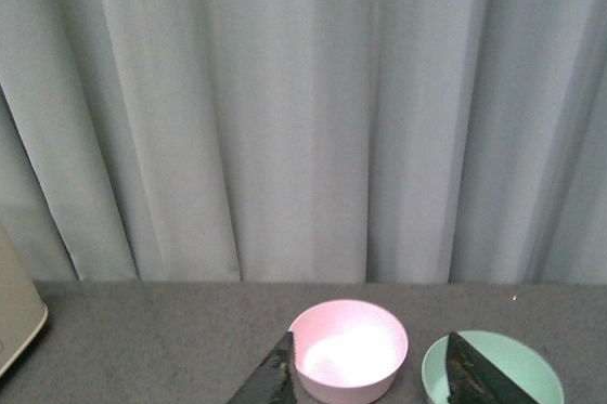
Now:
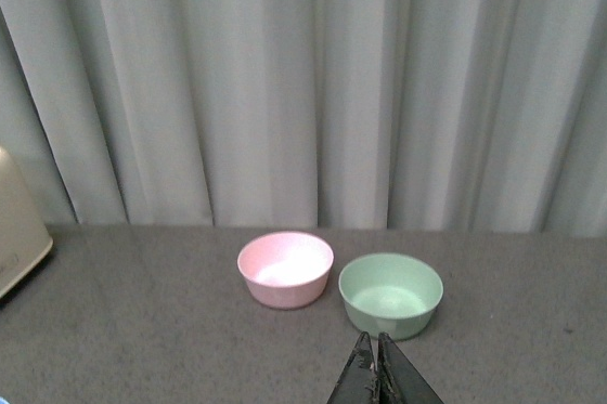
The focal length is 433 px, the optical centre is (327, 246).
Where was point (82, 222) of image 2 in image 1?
[84, 279]
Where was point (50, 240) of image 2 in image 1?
[44, 311]
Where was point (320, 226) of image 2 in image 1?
[370, 281]
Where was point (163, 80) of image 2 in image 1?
[183, 113]
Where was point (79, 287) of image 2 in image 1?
[82, 376]
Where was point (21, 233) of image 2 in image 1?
[7, 309]
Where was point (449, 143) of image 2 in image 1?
[531, 183]
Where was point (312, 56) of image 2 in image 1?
[369, 81]
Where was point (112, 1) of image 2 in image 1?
[120, 17]
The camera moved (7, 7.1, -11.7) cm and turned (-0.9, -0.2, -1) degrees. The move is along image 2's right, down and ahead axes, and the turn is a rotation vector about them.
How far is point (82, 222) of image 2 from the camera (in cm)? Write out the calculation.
Match in image 1: (84, 279)
Lens distortion: small
Corrected for the turn = (84, 279) rotated by (0.9, 0.2, 1) degrees = (86, 268)
Parallax in y = 268 - 222 = 46 px
Pixels from centre = 268 - 246 = 22 px
Depth = (focal length * move down - pixels from centre * move ahead) / parallax = (433 * 7.1 - 22 * (-11.7)) / 46 = (3074.3 - (-257.4)) / 46 = 3331.7 / 46 = 72.4 cm
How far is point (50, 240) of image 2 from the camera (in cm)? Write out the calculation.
Match in image 1: (44, 311)
Lens distortion: small
Corrected for the turn = (44, 311) rotated by (0.9, 0.2, 1) degrees = (46, 299)
Parallax in y = 299 - 240 = 59 px
Pixels from centre = 299 - 246 = 53 px
Depth = (focal length * move down - pixels from centre * move ahead) / parallax = (433 * 7.1 - 53 * (-11.7)) / 59 = (3074.3 - (-620.1)) / 59 = 3694.4 / 59 = 62.6 cm
